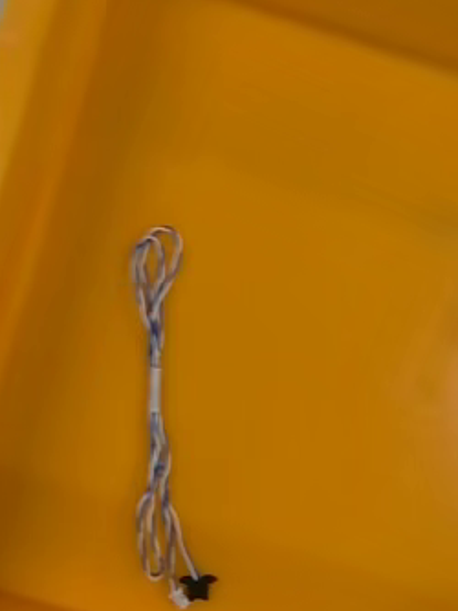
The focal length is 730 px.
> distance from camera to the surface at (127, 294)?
Estimated at 12.0 in.
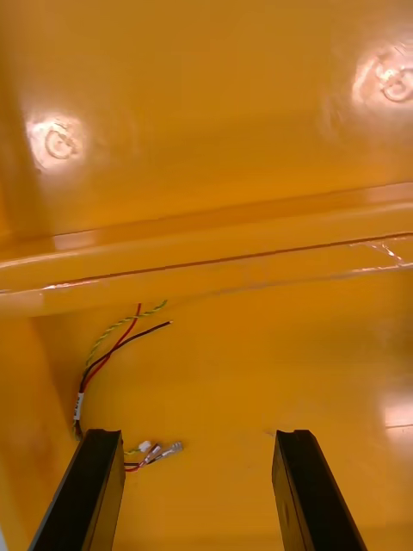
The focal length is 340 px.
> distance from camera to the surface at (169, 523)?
Estimated at 11.0 in.
